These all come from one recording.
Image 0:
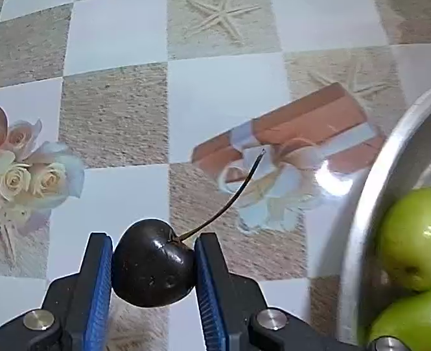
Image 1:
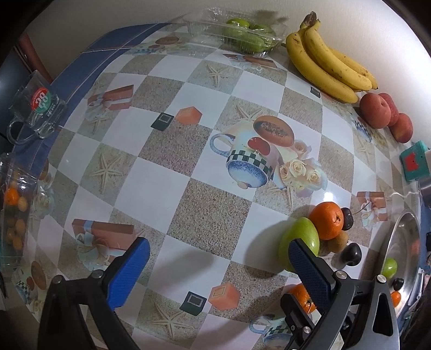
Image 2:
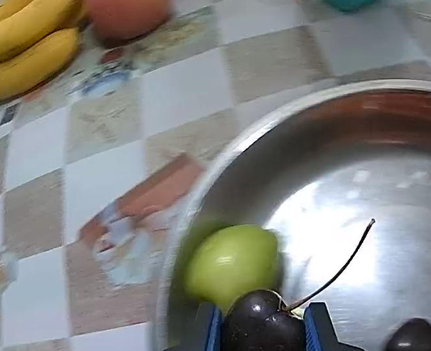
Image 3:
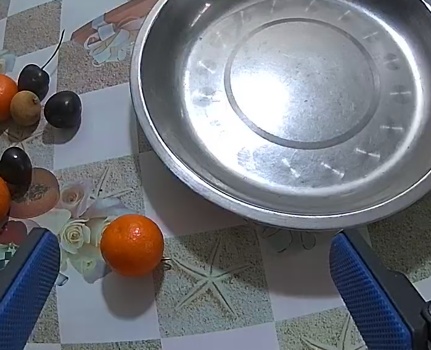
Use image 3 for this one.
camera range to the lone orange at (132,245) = 20.2 cm.
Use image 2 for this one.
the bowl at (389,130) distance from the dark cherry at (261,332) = 14.4 cm.
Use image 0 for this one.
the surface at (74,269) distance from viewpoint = 19.5 cm.
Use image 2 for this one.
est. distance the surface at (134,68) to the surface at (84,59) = 7.0 cm.
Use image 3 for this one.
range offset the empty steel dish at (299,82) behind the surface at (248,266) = 4.1 cm.
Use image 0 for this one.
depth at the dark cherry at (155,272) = 11.5 cm.
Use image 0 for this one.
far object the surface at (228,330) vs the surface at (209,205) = The surface at (209,205).
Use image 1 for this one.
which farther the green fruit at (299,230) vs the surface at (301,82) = The surface at (301,82).
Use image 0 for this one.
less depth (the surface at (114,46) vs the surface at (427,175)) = The surface at (427,175).
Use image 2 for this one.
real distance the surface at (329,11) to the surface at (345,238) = 18.0 cm.
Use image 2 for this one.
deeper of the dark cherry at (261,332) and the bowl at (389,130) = The bowl.
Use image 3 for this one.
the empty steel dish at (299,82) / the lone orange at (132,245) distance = 16.1 cm.
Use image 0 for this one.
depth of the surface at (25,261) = 19.8 cm.
